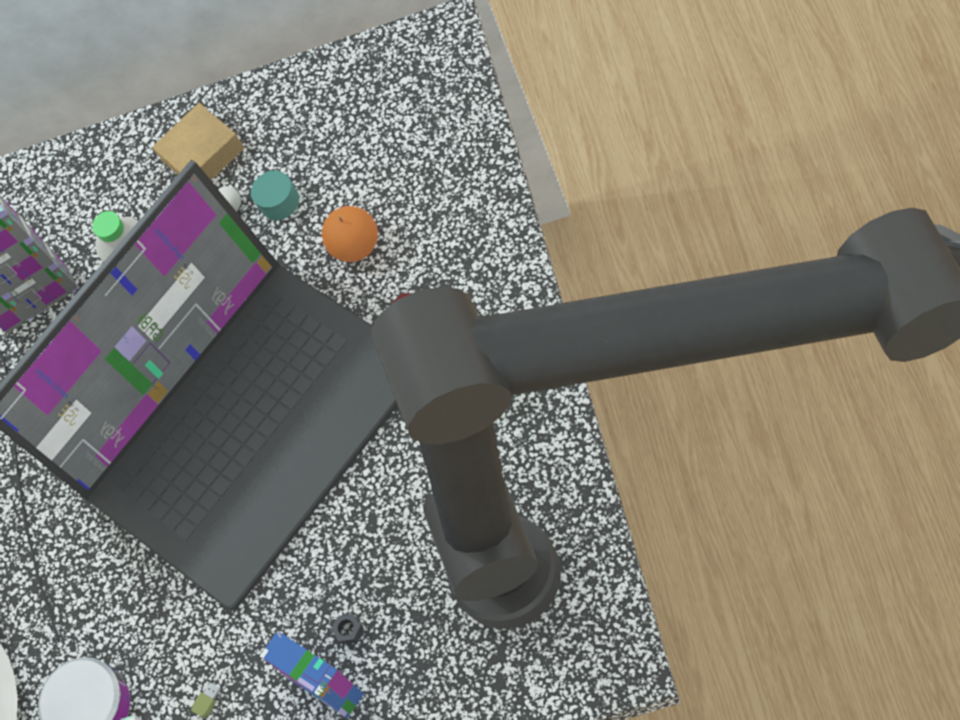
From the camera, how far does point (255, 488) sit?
1.835 metres

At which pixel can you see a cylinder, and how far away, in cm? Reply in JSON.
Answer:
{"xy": [275, 195], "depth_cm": 195.8}

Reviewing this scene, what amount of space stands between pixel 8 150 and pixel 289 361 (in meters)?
0.556

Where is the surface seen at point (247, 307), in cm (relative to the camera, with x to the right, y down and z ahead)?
(-24.8, -5.6, 192.8)

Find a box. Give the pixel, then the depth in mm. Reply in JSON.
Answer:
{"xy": [312, 674], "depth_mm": 1655}

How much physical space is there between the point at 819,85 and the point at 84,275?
115.8 cm

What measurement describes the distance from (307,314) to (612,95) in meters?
0.947

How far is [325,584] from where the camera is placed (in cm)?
178.5

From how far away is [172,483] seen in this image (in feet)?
6.101

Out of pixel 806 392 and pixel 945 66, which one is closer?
pixel 806 392

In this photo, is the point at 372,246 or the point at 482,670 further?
the point at 372,246

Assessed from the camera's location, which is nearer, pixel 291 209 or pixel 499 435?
pixel 499 435

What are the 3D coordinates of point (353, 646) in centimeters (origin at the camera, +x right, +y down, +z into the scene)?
(-12.3, 27.7, 175.1)

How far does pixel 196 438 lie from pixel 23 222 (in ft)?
0.980

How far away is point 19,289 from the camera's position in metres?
1.953

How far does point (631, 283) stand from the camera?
2561 mm

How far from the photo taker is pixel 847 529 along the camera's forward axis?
2.339 meters

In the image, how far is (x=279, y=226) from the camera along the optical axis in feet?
6.483

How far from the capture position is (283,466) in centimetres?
183.8
